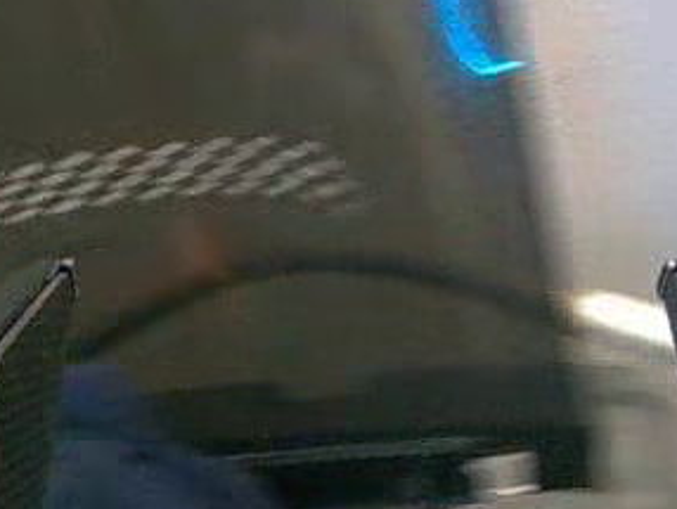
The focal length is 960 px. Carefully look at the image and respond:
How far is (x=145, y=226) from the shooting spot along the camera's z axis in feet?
1.461

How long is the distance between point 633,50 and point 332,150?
22.9 centimetres

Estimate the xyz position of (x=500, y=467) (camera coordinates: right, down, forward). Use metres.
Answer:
(0.063, 0.083, 0.391)

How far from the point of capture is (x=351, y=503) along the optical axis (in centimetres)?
40.9

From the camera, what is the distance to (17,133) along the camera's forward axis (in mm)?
440

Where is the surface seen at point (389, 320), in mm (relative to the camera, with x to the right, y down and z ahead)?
(21, 28, 424)

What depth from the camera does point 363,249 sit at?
0.420 m

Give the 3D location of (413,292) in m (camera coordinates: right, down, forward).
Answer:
(0.031, 0.015, 0.417)

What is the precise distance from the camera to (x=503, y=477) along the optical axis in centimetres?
38.6

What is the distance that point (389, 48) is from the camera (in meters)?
0.390

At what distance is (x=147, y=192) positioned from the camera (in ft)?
1.441

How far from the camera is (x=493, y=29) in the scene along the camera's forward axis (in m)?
0.379

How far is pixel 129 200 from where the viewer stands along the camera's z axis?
443mm
